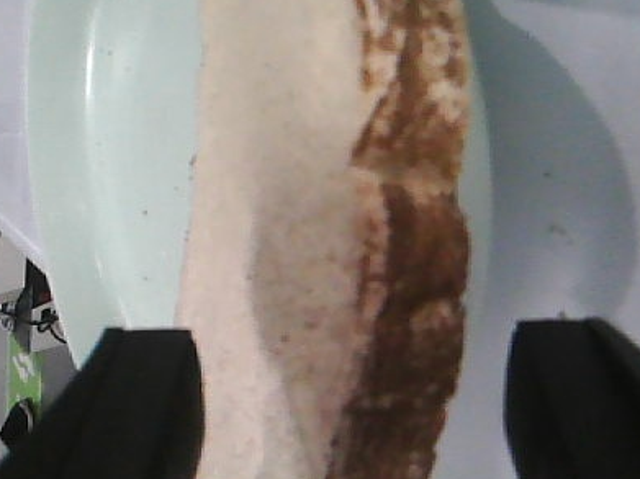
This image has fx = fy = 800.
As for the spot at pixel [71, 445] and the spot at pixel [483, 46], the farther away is the spot at pixel [483, 46].
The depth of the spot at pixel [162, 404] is 9.9 cm.
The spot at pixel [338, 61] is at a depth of 11.3 cm.
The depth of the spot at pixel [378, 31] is 10.7 cm.
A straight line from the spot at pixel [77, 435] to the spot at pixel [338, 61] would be 5.9 cm long.
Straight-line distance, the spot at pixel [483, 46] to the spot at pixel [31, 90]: 16.5 cm.
